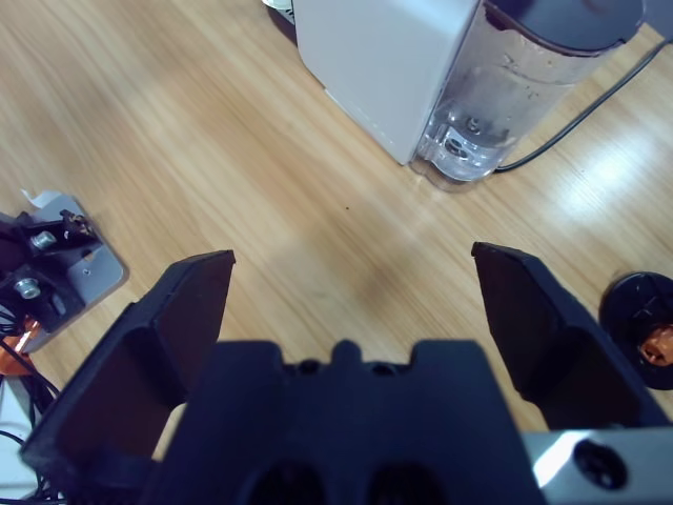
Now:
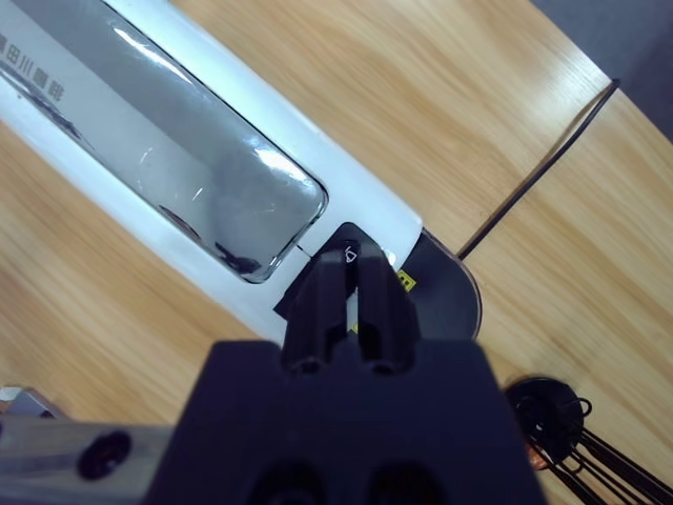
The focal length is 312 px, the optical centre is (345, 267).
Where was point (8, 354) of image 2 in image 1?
[65, 161]
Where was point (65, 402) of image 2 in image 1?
[108, 218]
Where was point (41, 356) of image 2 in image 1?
[102, 167]
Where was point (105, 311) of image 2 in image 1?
[188, 135]
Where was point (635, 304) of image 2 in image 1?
out of view
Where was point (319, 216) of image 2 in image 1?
out of view
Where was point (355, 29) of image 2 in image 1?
out of view
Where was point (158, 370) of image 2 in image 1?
[225, 200]
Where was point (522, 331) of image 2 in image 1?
[625, 224]
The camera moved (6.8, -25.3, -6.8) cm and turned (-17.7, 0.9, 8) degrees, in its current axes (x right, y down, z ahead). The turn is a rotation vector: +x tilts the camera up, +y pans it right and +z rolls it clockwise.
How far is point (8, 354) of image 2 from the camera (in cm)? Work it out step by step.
In image 1: (65, 161)
Lens distortion: too large to triangulate
Depth by eye ≈ 33.4 cm
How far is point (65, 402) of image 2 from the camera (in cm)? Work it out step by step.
In image 1: (108, 218)
Lens distortion: small
Corrected for the turn = (108, 218) rotated by (17.7, -0.9, -8) degrees = (67, 149)
Parallax in y = 149 − 402 = -253 px
Pixels from centre = 149 − 267 = -118 px
Depth = (focal length × move down − pixels from centre × move ahead) ÷ parallax = (312 × (-25.3) − (-118) × (-6.8)) ÷ (-253) = (-7893.6 − 802.4) ÷ (-253) = -8696 ÷ (-253) = 34.4 cm
